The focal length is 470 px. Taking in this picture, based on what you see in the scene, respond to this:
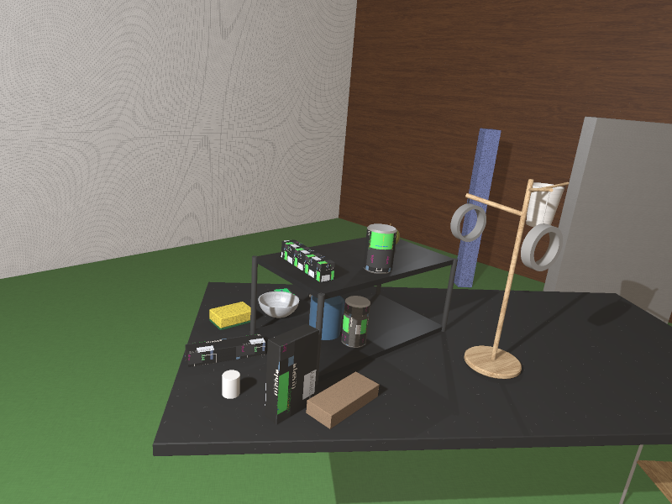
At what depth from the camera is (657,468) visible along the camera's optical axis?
1747 millimetres

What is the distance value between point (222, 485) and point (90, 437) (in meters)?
0.637

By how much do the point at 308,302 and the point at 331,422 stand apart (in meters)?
0.595

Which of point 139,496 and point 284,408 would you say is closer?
point 284,408

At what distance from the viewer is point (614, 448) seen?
2177 mm

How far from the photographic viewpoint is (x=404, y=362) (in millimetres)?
1205

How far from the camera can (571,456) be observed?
2.105 m

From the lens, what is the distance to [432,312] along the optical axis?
1504 mm

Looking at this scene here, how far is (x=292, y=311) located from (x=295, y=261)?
0.851 feet

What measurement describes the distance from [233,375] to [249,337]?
0.612 feet

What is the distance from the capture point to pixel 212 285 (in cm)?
157.0

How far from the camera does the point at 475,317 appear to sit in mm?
1494

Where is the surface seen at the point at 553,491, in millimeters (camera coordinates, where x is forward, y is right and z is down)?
(1900, 877, 969)

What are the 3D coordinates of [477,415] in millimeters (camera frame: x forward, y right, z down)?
(1023, 308, 355)

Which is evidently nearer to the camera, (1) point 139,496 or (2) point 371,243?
(2) point 371,243

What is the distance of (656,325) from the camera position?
5.096 ft

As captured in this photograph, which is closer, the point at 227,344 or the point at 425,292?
the point at 227,344

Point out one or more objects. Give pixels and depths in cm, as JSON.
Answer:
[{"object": "box", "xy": [307, 260], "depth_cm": 111.1}, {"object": "can", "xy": [380, 249], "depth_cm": 113.6}, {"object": "sponge", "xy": [230, 315], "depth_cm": 129.6}]
